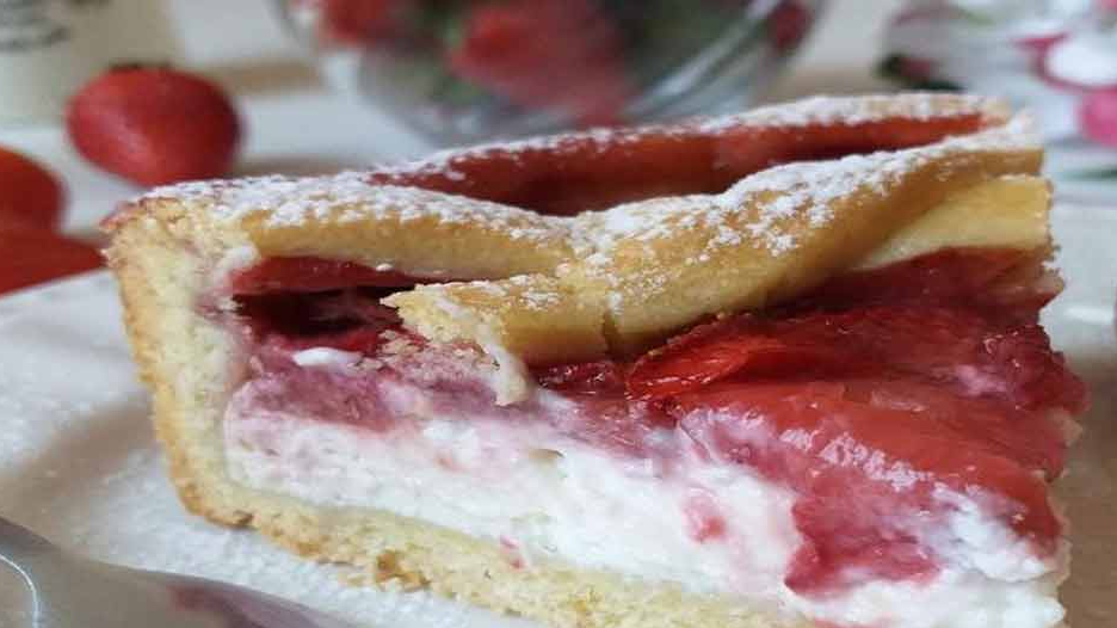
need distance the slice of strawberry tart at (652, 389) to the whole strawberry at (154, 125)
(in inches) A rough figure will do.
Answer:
7 inches
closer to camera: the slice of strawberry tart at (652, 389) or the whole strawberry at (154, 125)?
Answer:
The slice of strawberry tart.
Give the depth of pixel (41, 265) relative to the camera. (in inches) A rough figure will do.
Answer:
Roughly 12 inches.
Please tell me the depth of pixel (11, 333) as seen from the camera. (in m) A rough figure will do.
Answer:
The depth is 0.26 metres.
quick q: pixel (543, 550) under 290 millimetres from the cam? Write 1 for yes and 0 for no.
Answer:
1
